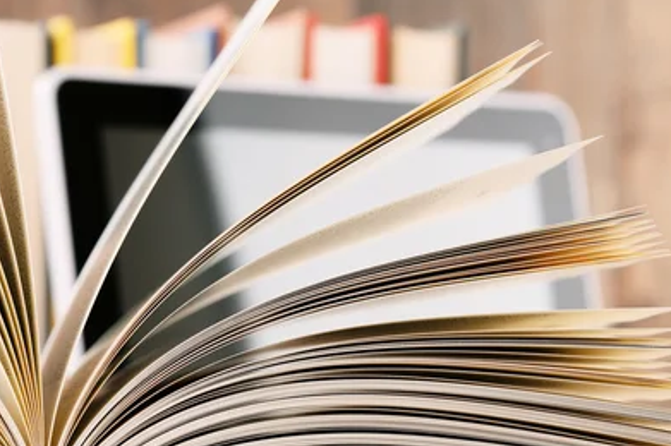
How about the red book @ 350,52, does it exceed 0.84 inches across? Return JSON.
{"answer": true}

